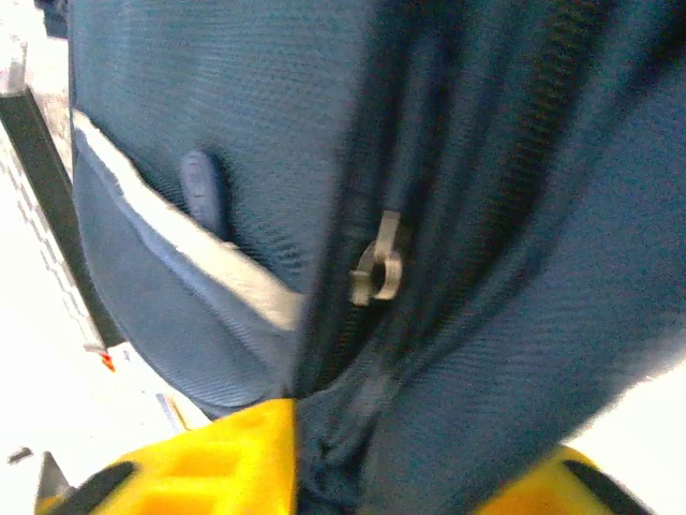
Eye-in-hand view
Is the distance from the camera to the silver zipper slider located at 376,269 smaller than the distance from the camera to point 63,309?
Yes
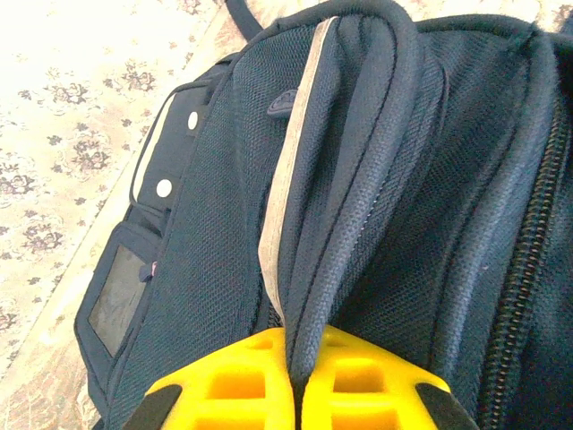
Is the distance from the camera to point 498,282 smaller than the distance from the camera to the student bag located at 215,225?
Yes
